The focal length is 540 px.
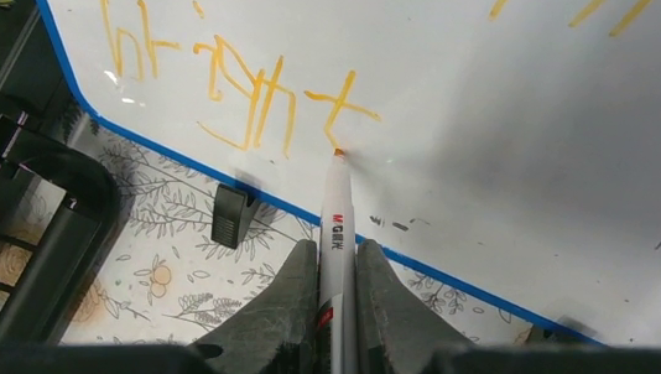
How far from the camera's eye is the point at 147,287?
0.914 feet

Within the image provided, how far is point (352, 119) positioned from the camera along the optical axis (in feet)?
0.57

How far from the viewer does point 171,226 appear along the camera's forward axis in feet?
0.91

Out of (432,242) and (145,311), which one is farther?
(145,311)

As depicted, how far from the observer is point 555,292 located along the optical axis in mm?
186

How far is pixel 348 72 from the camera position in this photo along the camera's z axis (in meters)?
0.16

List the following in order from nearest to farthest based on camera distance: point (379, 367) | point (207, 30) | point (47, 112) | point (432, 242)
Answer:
point (379, 367)
point (207, 30)
point (432, 242)
point (47, 112)

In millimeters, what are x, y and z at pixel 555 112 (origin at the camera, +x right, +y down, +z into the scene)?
(57, -19, 134)

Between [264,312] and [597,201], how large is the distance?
103 mm

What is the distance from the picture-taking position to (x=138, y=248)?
0.924 ft

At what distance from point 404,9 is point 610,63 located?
0.165 ft

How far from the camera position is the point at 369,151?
0.18 meters

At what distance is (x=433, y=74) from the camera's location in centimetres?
14.5

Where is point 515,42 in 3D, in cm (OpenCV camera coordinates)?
(4.4, -3.4, 12.6)

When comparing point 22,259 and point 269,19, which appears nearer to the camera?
point 269,19

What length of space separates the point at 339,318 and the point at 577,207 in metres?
0.08

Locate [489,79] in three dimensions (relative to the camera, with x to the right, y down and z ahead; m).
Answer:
(0.041, -0.028, 0.137)

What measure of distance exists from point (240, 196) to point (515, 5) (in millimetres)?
140

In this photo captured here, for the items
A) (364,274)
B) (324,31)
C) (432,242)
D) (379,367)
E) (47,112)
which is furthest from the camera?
(47,112)

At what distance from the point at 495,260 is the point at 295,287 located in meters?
0.11

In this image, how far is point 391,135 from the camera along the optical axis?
0.558 feet

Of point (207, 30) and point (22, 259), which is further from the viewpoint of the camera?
point (22, 259)

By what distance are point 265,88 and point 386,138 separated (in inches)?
1.78
